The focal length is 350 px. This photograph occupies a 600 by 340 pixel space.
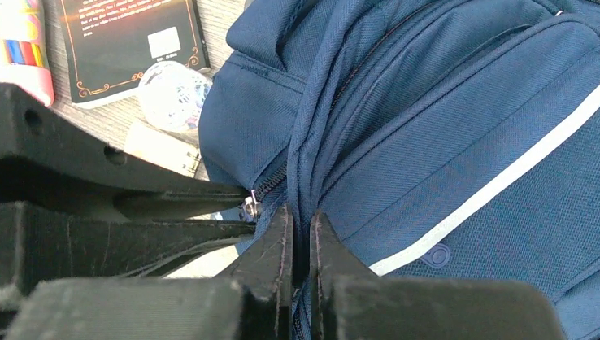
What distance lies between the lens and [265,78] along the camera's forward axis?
0.176m

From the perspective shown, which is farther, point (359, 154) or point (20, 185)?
point (359, 154)

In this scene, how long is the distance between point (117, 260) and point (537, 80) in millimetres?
197

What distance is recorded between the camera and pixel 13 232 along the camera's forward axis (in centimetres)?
8.0

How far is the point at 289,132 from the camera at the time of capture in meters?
0.163

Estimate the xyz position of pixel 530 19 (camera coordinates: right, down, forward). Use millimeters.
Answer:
(119, -78, 178)

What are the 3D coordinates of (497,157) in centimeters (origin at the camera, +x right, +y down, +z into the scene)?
(9.6, -0.6, 16.7)

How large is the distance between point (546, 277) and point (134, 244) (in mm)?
204

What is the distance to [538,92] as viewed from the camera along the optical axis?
0.169 m

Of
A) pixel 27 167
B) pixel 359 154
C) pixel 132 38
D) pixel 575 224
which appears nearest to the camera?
pixel 27 167

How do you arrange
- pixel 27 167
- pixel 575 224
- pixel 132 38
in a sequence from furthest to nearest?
pixel 132 38 > pixel 575 224 > pixel 27 167

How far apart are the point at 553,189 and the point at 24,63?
0.457m

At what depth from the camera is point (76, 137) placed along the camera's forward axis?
0.360 feet

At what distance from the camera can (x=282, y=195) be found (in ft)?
0.539

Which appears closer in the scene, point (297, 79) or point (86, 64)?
point (297, 79)

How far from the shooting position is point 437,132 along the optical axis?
163mm

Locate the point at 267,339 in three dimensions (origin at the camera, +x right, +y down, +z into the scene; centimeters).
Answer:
(-0.5, 2.6, 5.4)

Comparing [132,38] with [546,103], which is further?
[132,38]

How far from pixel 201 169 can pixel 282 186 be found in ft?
0.669

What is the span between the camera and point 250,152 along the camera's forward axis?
0.173 meters

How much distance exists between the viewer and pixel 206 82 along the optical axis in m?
0.318

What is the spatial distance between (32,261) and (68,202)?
0.042 m

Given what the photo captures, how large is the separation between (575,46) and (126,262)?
8.65 inches
